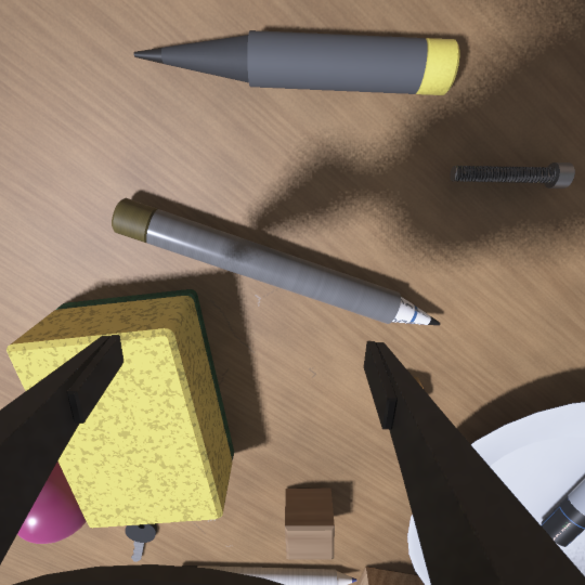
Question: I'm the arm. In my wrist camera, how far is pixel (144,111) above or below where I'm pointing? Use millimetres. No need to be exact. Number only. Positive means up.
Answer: +61

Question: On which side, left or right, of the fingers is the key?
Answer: left

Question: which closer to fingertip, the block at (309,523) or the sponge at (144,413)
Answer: sponge

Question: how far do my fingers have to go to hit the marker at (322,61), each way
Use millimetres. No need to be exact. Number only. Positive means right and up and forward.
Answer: (+23, +75, +50)

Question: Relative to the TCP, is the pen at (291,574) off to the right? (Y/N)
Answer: Y

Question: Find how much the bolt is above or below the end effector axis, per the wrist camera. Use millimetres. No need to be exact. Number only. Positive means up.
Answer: +40

